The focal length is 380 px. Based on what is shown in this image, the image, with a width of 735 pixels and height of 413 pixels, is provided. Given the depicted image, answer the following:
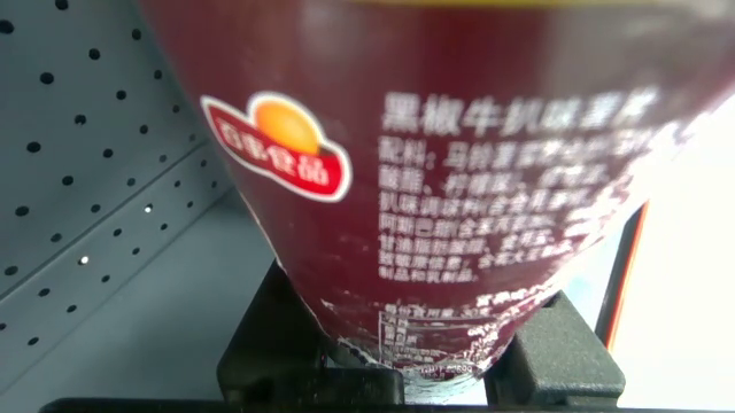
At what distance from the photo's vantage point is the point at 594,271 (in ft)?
0.822
